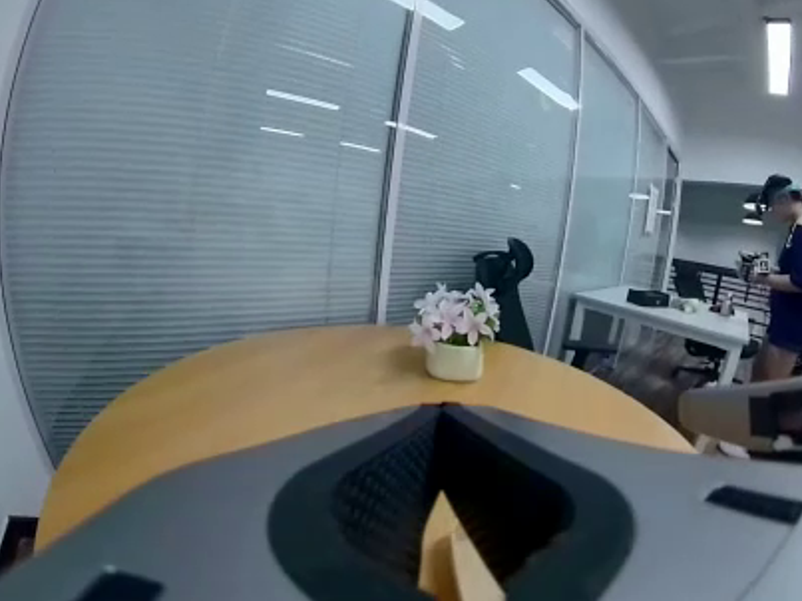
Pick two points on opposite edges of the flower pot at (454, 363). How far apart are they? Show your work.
Actual size ≈ 11.8 cm
Edges: (426, 362), (482, 362)
Size in the image = 482 - 426 = 56 px
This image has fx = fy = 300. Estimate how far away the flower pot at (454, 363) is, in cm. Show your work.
Depth = focal length · actual size / size in the image = 300 · 11.8 / 56 = 63.2 cm
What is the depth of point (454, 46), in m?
0.936
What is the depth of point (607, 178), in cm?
181.3
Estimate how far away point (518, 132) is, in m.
1.205
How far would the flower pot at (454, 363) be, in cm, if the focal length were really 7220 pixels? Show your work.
Depth = focal length · actual size / size in the image = 7220 · 11.8 / 56 = 1521.4 cm
